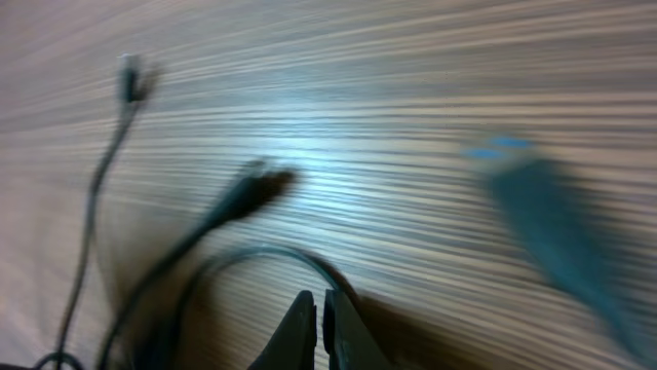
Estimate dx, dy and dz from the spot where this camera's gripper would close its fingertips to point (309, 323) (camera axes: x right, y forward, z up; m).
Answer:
(-0.003, -0.021, 0.004)

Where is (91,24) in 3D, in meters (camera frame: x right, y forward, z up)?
(-0.154, 0.217, 0.105)

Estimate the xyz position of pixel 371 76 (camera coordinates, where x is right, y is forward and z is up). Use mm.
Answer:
(14, 104, 33)

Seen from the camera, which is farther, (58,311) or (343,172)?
(58,311)

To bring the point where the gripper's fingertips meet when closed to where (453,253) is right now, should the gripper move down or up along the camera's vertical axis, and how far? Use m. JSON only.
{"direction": "up", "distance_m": 0.017}

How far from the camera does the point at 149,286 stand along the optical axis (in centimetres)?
14.5

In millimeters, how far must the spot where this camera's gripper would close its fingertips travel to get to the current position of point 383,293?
17

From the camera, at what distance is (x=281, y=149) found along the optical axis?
11.8 cm

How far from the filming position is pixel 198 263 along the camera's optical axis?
0.131 meters

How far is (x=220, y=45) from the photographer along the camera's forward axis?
0.144m

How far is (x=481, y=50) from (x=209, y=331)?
0.128 meters

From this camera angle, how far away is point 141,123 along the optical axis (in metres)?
0.168

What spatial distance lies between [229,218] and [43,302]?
6.19 inches

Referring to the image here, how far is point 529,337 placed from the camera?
7.3 centimetres

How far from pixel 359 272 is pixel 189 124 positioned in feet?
0.331

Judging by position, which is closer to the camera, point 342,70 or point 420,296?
point 420,296

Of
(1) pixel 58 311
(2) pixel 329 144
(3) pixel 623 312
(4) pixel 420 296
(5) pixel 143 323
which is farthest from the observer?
(1) pixel 58 311

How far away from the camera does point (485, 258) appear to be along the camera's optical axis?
0.263 feet

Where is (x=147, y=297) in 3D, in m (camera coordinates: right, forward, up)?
(-0.078, 0.145, -0.050)

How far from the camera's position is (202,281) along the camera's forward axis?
0.423ft

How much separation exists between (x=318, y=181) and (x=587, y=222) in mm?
70

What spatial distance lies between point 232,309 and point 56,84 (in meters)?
0.224

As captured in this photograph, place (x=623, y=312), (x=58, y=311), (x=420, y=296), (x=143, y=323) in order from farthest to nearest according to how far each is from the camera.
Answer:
(x=58, y=311) > (x=143, y=323) > (x=420, y=296) > (x=623, y=312)

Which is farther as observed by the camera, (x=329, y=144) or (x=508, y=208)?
(x=329, y=144)

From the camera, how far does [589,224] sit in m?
0.071

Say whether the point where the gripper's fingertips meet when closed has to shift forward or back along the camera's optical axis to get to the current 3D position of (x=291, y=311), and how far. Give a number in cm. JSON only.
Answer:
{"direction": "back", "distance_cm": 1.7}

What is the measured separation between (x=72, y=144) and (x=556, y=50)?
0.813ft
